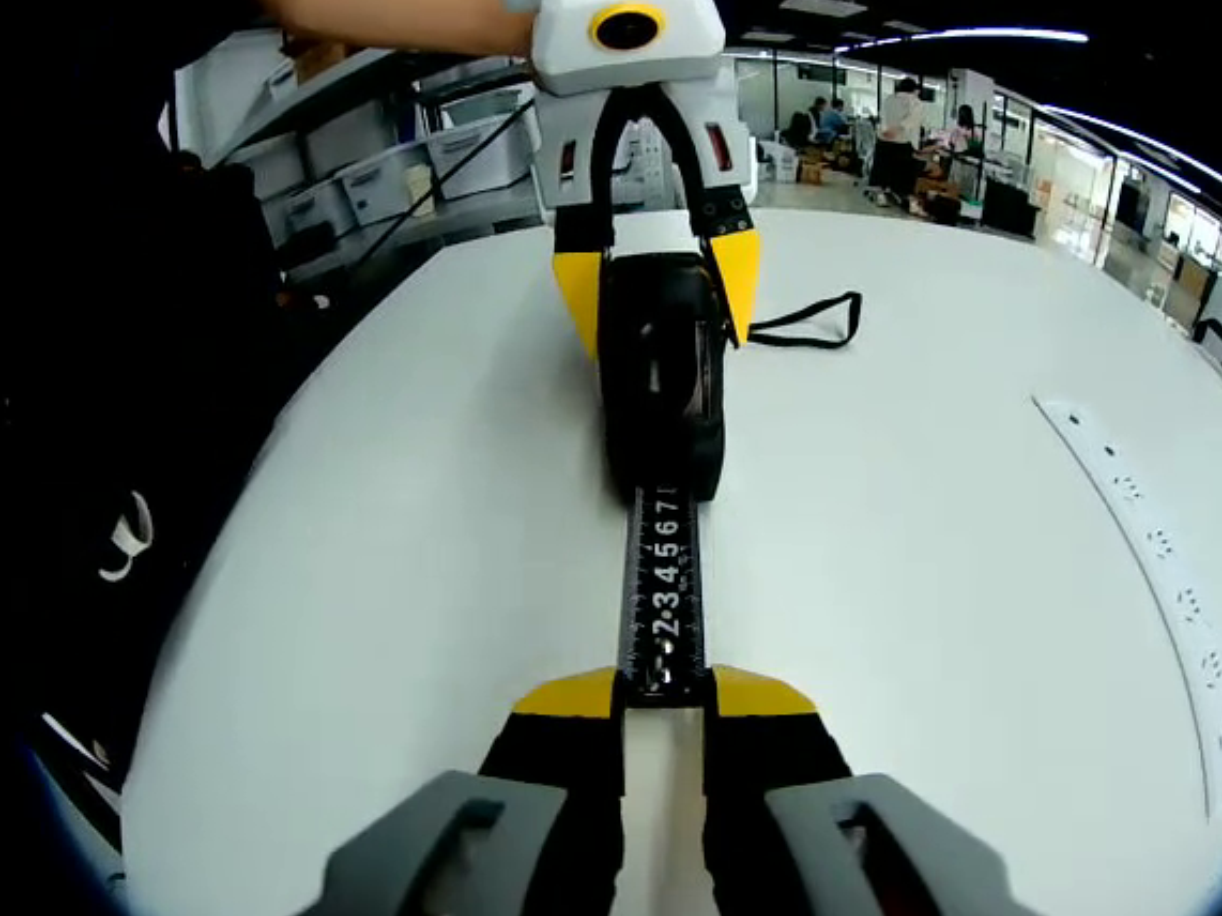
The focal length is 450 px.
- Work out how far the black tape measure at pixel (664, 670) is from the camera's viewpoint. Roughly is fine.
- ~12cm
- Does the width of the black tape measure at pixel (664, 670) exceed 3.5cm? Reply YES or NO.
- NO
